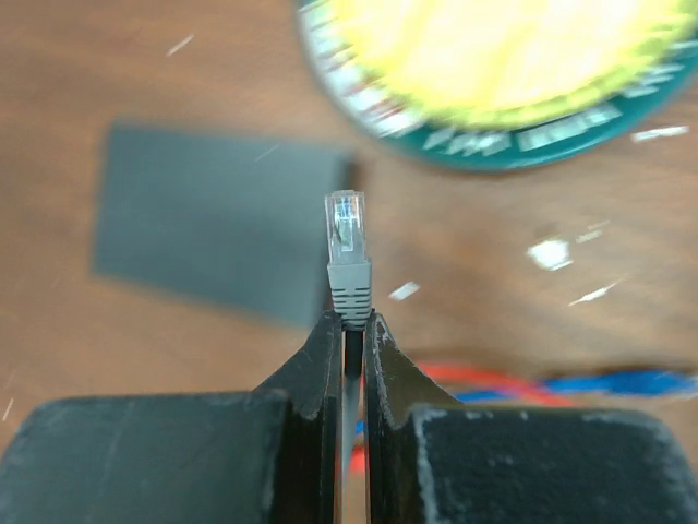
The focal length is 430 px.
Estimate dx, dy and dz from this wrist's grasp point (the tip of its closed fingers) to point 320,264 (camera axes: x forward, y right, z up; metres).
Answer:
(0.079, -0.018, 0.020)

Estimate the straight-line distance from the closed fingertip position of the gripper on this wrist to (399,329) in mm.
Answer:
100

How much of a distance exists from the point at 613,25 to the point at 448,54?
0.070m

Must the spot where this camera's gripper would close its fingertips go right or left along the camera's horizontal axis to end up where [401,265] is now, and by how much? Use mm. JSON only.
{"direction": "right", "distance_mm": 26}

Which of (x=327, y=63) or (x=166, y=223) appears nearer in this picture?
(x=327, y=63)

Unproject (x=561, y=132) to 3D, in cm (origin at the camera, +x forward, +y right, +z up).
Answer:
(19.1, 9.1, 6.1)

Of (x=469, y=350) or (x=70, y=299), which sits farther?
(x=70, y=299)

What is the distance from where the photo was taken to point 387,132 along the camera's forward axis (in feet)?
0.702

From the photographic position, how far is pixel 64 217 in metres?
0.304

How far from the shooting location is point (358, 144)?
244 millimetres

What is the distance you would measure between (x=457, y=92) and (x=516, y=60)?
0.029 m

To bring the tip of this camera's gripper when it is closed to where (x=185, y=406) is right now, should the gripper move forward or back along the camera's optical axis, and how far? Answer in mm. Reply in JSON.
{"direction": "back", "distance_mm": 116}

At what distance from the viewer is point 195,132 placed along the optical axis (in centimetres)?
24.3

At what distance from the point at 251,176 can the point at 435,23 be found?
0.397 ft

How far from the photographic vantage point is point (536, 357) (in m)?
0.226

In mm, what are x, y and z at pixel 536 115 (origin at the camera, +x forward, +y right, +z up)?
(190, 80, 68)

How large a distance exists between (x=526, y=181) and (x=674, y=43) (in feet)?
0.261

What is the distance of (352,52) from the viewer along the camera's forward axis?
8.27 inches

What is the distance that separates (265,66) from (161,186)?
0.095 metres

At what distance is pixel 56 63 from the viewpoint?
29.8 cm

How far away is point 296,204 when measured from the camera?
0.229 metres

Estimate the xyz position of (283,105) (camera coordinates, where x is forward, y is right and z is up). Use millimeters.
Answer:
(254, -44, 97)

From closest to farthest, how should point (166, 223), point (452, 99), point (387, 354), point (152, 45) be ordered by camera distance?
1. point (387, 354)
2. point (452, 99)
3. point (166, 223)
4. point (152, 45)

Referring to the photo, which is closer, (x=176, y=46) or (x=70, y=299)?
(x=176, y=46)

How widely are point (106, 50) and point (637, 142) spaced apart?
0.327 m

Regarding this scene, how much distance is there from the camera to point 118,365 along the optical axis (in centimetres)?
30.0

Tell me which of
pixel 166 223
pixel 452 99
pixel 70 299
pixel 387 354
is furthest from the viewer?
pixel 70 299
